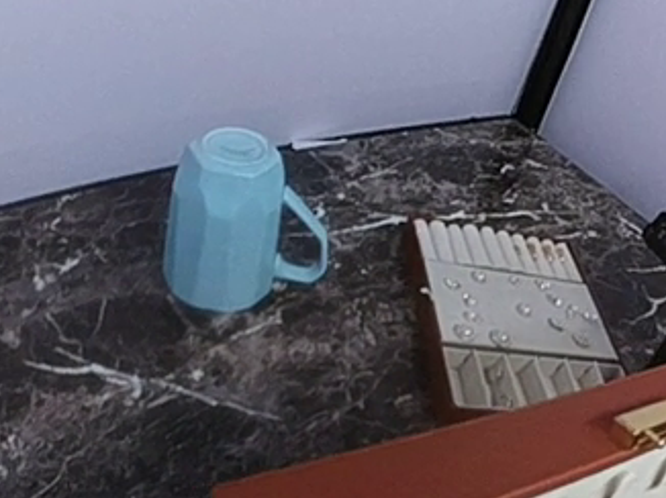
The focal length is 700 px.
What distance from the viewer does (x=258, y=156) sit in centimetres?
45.4

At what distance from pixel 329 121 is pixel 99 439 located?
45.4cm

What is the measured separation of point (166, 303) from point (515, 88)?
601 millimetres

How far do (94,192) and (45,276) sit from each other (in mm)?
112

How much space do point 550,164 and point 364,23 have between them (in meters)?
0.28

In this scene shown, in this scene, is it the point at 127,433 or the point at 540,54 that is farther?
the point at 540,54

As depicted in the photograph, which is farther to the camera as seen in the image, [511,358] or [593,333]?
[593,333]

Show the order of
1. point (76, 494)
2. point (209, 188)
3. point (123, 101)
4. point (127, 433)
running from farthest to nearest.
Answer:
point (123, 101) > point (209, 188) > point (127, 433) > point (76, 494)

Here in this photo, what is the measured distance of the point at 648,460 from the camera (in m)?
0.20

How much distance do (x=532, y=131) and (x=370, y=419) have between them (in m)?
0.54

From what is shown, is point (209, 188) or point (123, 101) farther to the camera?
point (123, 101)

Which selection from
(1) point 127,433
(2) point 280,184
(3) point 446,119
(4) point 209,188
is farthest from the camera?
(3) point 446,119

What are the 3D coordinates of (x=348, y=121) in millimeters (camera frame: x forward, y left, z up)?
(758, -16, 139)

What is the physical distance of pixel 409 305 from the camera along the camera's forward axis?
1.761 feet

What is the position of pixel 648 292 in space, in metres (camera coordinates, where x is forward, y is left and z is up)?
(0.624, -0.301, -0.037)

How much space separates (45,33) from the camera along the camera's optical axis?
503mm

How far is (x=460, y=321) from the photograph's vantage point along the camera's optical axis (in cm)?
49.6

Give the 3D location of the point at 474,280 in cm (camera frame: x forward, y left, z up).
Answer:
(53.9, -11.1, -2.4)

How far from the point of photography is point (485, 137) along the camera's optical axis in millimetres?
803

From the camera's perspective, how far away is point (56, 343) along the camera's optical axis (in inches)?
17.21

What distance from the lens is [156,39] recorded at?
0.57 m

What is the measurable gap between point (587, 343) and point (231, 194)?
28.6 cm

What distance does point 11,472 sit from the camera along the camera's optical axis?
0.35m
